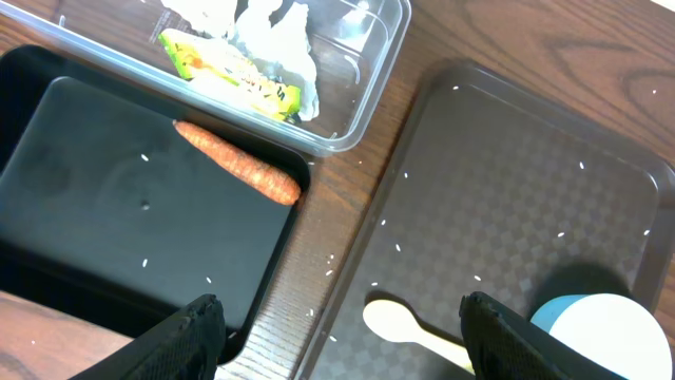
Estimate the distance between the camera and the tissue at 272,32. Use cm. Number only.
30.4
Determine the distance from the black tray at 95,211 to the point at 573,298. Use cm. Number only.
44.2
I want to know how far the black tray at 95,211 is from the camera. Use cm. Number only.
30.7
How far does the brown serving tray at 496,201 lie from the point of view of this shot? Use cm. Number only.
34.4
Depth to the orange carrot stick at 237,162, please. Use cm. Number only.
30.3
